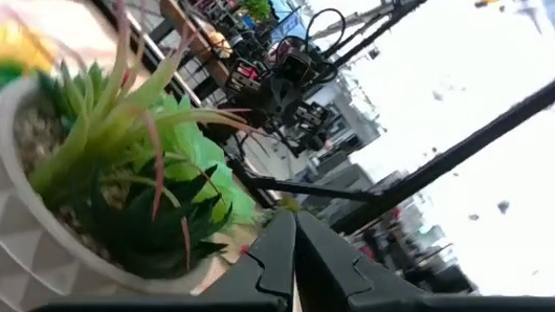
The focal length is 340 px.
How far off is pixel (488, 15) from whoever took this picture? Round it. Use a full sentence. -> The camera sees pixel (488, 15) at a depth of 318 centimeters.
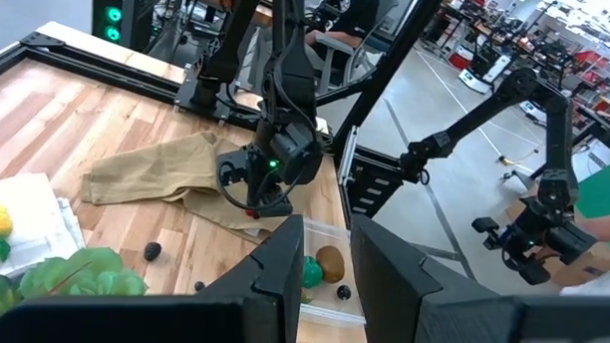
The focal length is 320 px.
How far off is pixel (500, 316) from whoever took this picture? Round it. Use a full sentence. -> The camera sees pixel (500, 316) at a depth of 4 centimeters.
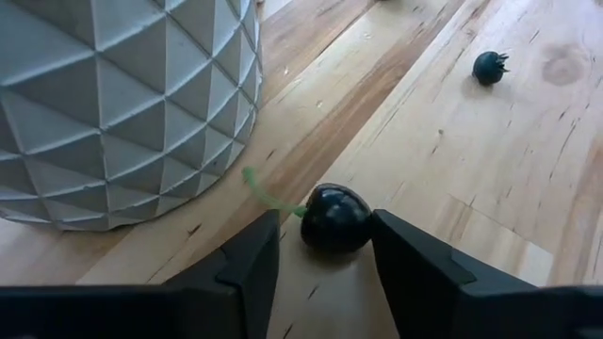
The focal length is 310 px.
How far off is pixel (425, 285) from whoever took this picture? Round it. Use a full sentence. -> The camera sees pixel (425, 285) at a depth of 7 centimeters.
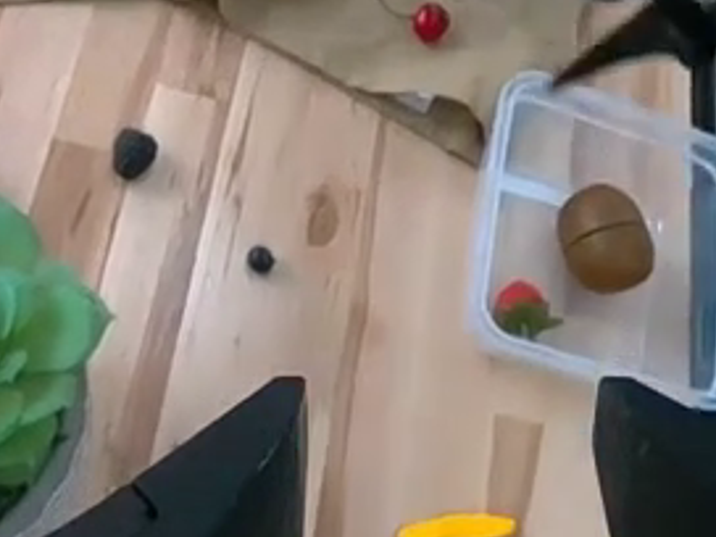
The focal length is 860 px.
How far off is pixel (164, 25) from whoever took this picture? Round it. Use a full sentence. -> The camera sees pixel (164, 25) at a depth of 51 centimeters.
